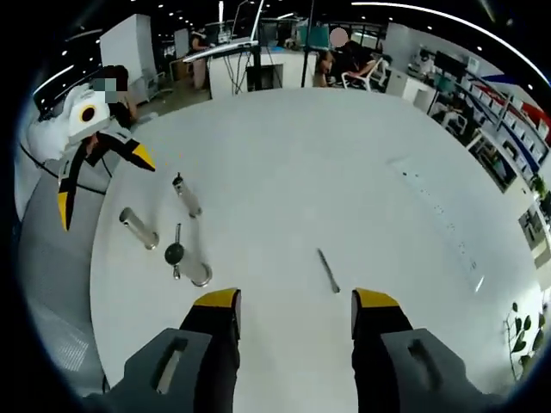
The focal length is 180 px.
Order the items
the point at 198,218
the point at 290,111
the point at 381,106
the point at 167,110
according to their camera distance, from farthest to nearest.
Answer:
the point at 167,110, the point at 381,106, the point at 290,111, the point at 198,218

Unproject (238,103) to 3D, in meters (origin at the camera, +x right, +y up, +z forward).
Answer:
(-0.134, 0.298, 0.433)

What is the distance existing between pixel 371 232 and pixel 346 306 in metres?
0.099

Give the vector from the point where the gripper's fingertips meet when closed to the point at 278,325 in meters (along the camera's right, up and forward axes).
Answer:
(-0.012, -0.048, 0.024)

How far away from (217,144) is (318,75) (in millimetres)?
2067

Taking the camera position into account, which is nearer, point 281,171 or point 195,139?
point 281,171

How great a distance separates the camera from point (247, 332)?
143 millimetres

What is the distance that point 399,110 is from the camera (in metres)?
0.523

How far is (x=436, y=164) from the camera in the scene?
329mm

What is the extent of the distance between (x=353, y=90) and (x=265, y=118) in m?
0.473

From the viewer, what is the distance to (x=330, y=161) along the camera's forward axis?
11.45 inches

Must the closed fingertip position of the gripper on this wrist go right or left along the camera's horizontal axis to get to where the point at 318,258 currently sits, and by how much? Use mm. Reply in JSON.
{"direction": "right", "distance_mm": 30}

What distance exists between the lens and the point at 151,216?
21.2cm

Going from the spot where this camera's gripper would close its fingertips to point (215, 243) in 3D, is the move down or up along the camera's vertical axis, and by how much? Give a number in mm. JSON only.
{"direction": "up", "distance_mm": 24}

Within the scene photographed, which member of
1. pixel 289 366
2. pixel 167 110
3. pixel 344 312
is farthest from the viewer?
pixel 167 110

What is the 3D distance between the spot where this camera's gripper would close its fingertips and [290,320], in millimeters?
51

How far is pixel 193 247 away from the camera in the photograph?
0.629 feet

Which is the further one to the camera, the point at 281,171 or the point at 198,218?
the point at 281,171

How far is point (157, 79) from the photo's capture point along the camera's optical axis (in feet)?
8.908

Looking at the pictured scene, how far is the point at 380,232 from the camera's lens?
21.4cm

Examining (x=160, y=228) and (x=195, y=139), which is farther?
(x=195, y=139)

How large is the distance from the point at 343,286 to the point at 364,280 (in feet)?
0.084

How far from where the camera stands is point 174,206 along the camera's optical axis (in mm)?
224

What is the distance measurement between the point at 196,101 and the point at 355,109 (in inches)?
112.50

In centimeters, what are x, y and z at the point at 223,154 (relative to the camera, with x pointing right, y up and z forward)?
(-10.9, 9.7, 29.2)

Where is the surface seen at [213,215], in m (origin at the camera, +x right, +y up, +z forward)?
(-0.092, -0.006, 0.219)

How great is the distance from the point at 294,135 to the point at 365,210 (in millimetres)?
198
